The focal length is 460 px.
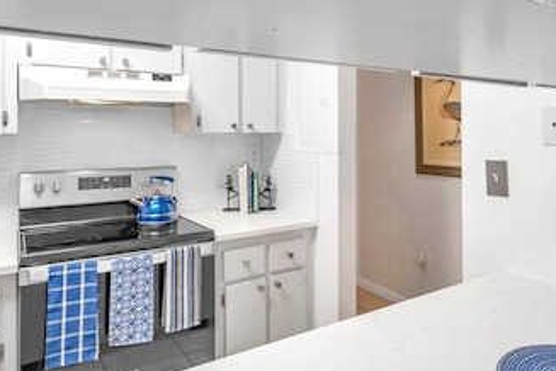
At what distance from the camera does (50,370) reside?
6.46 ft

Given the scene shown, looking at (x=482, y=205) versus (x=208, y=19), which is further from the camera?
(x=482, y=205)

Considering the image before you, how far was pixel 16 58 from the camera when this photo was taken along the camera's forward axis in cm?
206

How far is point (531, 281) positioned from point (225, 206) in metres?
2.02

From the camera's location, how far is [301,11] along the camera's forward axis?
41 centimetres

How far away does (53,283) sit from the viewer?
1927 mm

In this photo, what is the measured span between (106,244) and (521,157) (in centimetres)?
168

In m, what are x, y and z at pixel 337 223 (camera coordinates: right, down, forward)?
(0.34, 0.20, 2.59)

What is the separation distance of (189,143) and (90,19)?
245 centimetres

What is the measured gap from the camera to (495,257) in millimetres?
1420

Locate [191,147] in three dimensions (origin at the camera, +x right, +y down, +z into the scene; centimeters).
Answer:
(-53, -25, 287)

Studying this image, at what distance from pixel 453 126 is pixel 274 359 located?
257 cm

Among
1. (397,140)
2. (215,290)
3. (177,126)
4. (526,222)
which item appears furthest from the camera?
(397,140)

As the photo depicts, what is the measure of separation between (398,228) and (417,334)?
2.68 meters

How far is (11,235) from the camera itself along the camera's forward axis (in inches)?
92.6

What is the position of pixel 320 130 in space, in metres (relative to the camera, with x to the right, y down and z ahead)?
(0.25, -0.33, 2.61)

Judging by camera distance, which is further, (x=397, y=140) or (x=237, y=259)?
(x=397, y=140)

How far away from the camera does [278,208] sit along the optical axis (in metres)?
2.97

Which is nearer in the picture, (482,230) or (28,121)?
(482,230)

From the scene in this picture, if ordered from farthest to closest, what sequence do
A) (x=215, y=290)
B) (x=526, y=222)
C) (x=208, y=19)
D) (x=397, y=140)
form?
(x=397, y=140) > (x=215, y=290) > (x=526, y=222) > (x=208, y=19)

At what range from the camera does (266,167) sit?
3106 mm

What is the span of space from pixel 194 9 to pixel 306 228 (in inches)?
90.1

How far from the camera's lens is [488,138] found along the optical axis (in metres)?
1.39
